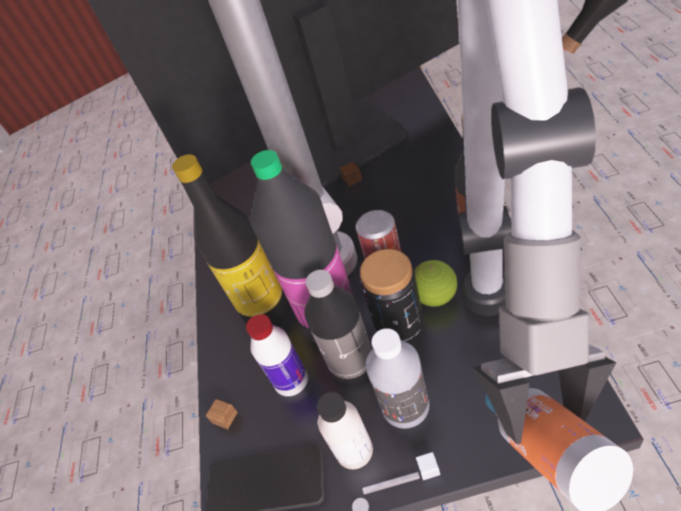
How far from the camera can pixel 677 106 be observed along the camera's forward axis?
1994 millimetres

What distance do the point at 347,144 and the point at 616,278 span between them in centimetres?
97.8

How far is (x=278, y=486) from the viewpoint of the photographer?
678 millimetres

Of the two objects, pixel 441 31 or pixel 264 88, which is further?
pixel 441 31

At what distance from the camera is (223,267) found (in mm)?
735

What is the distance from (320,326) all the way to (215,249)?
0.170 metres

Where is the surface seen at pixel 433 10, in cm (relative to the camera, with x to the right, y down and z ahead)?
(17.1, -45.0, 102.7)

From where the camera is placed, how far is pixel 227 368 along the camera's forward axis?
2.682 ft

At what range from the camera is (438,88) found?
2.389 meters

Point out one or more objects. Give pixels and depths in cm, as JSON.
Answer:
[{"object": "bottle", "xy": [293, 232], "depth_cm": 63.2}, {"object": "block", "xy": [427, 466], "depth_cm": 64.3}]

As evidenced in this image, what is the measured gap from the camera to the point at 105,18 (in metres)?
0.754

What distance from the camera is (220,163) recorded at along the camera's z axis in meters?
0.978

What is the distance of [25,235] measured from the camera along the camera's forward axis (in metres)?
2.362

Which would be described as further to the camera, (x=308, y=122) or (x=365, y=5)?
(x=308, y=122)

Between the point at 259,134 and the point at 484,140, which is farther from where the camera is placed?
the point at 259,134

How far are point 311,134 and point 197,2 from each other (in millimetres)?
376

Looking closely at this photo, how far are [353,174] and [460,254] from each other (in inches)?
10.18

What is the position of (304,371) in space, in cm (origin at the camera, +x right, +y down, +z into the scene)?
(-4.9, 15.9, 76.3)
